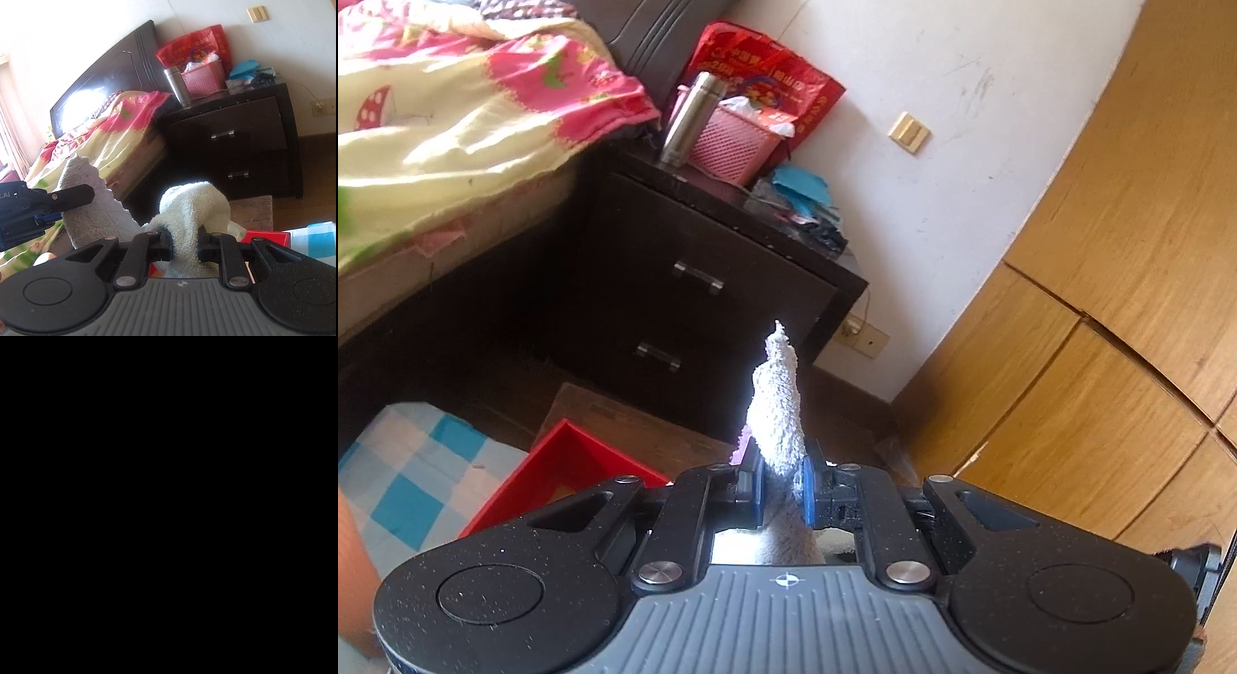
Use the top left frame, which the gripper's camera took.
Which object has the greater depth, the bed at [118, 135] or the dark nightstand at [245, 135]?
The bed

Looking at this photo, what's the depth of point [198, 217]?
Approximately 0.113 metres

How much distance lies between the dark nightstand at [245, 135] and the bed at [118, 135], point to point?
Approximately 0.498 metres

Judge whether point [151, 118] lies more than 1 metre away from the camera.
No

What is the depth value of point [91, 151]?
Approximately 0.775 metres

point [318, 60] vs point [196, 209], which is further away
Point [318, 60]

